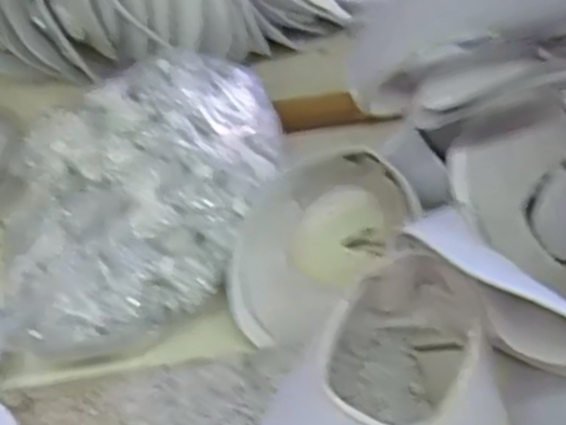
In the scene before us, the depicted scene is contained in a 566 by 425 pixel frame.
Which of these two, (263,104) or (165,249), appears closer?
(165,249)

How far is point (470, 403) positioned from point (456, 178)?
17.6cm

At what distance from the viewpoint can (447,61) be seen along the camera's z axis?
58.3 cm

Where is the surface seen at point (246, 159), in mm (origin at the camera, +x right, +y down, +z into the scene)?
(-24, -35, 567)

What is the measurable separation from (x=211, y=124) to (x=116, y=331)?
15.2cm

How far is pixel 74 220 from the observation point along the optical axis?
53.9cm

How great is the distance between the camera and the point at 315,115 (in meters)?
0.63

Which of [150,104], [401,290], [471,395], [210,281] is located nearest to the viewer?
[471,395]

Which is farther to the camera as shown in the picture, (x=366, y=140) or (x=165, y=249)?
(x=366, y=140)

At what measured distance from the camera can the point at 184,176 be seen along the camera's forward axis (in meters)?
0.55

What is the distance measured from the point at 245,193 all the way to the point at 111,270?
9.8 centimetres

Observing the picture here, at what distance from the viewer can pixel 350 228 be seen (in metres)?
0.58

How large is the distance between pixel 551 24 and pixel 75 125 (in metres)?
0.32

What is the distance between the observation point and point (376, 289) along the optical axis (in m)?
0.45

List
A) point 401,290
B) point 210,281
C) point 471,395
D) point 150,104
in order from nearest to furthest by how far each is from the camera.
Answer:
point 471,395 → point 401,290 → point 210,281 → point 150,104

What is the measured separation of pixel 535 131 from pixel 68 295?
11.79 inches

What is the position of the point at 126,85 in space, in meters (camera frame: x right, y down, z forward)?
(-0.109, -0.089, 0.602)

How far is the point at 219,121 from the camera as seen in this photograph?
57.2cm

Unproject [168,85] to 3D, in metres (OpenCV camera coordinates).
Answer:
(-0.080, -0.088, 0.597)

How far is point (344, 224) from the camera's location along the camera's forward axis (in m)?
0.58

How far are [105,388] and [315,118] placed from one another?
0.826 feet

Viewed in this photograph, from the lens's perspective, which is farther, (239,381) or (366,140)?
(366,140)

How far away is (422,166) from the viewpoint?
56.5 cm
